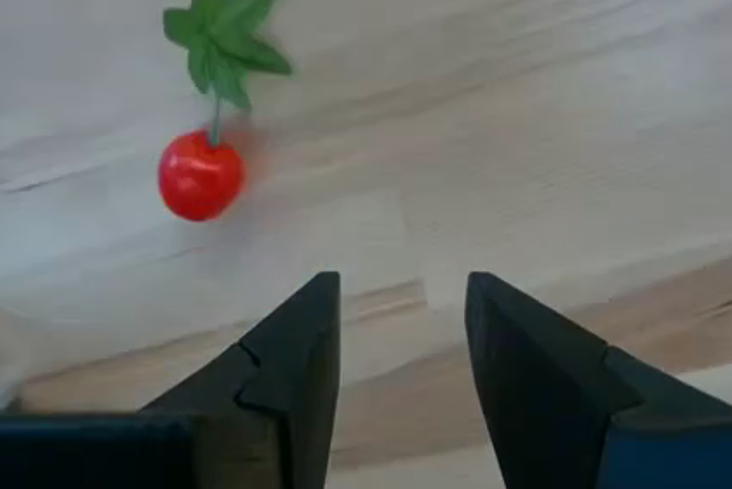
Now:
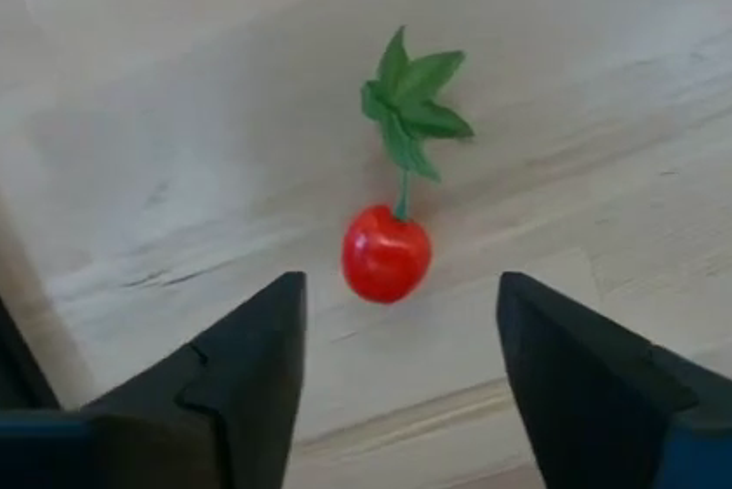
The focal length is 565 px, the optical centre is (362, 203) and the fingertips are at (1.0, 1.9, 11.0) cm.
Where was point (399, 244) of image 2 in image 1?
[210, 167]
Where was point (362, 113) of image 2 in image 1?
[169, 40]
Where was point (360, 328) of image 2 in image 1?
[187, 246]
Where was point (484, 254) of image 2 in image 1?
[300, 184]
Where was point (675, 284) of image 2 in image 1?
[479, 228]
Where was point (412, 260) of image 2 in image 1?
[223, 182]
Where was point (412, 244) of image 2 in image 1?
[223, 168]
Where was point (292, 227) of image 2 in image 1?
[125, 146]
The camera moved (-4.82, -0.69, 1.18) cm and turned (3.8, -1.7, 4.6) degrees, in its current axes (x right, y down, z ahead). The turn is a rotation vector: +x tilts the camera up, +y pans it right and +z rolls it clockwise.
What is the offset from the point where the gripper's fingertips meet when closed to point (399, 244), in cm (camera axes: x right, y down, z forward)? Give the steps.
In image 1: (210, 167)
Lens distortion: small
Without the rotation = (210, 167) rotated by (-3.8, 1.7, -4.6) degrees = (227, 216)
Shift in x = 227 - 399 = -172 px
Pixels from centre = 227 - 362 = -135 px
Depth = (focal length × move right - pixels from centre × move ahead) / shift = (565 × (-4.82) - (-135) × 1.18) / (-172) = (-2723.3 - (-159.3)) / (-172) = -2564 / (-172) = 14.9 cm
Right of the camera = (x - centre x) × depth / focal length = (399 - 362) × 14.9 / 565 = 1.0 cm
Down from the camera = (y - centre y) × depth / focal length = (244 - 203) × 14.9 / 565 = 1.1 cm
From the fingertips = (right, down, depth) - fingertips = (1.0, 1.1, 14.9) - (1.0, 1.9, 11.0) = (0.0, -0.8, 3.9) cm
Would closing now pinch that exact spot? no
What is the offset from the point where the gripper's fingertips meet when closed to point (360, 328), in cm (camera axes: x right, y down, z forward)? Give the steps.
In image 1: (187, 246)
Lens distortion: small
Without the rotation = (187, 246) rotated by (-3.8, 1.7, -4.6) degrees = (209, 297)
Shift in x = 209 - 360 = -151 px
Pixels from centre = 209 - 362 = -153 px
Depth = (focal length × move right - pixels from centre × move ahead) / shift = (565 × (-4.82) - (-153) × 1.18) / (-151) = (-2723.3 - (-180.54)) / (-151) = -2542.76 / (-151) = 16.8 cm
Right of the camera = (x - centre x) × depth / focal length = (360 - 362) × 16.8 / 565 = -0.1 cm
Down from the camera = (y - centre y) × depth / focal length = (328 - 203) × 16.8 / 565 = 3.7 cm
From the fingertips = (right, down, depth) - fingertips = (-0.1, 3.7, 16.8) - (1.0, 1.9, 11.0) = (-1.1, 1.8, 5.8) cm
Would closing now pinch that exact spot? no
